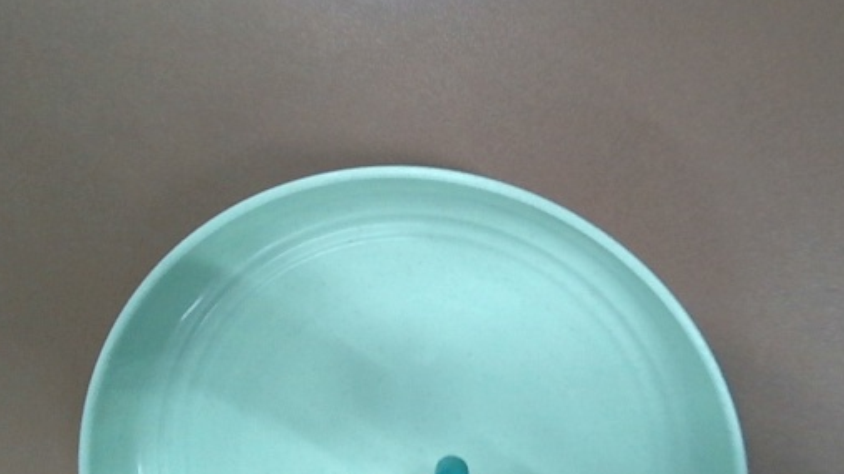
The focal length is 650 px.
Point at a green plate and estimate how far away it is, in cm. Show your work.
Position in the image: (370, 323)
Edge pixels: (95, 371), (729, 401)
Size in the image = sqrt((729 - 95)^2 + (401 - 371)^2) = 635 px
True size ≈ 18.2 cm
Distance from the camera = focal length * true size / size in the image = 650 * 18.2 / 635 = 18.6 cm
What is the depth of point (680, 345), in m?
0.179
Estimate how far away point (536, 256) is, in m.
0.190
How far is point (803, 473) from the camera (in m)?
0.205
